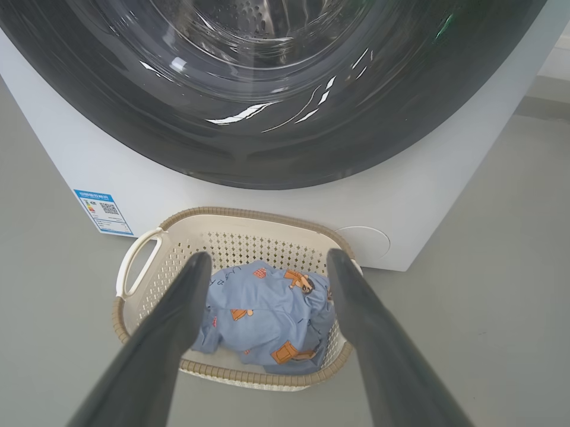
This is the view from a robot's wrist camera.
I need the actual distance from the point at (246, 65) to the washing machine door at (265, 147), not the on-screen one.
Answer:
approx. 0.09 m
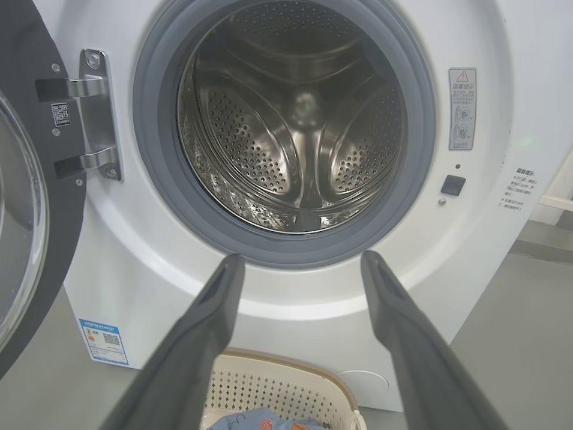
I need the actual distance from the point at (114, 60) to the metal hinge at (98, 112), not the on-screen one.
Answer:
approx. 0.05 m
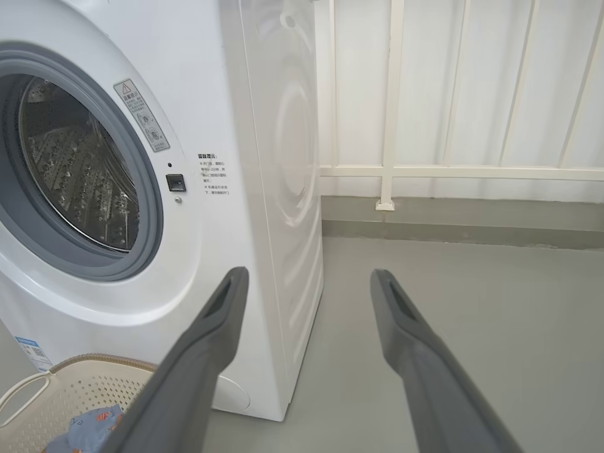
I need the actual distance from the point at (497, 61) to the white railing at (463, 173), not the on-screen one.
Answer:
approx. 0.34 m
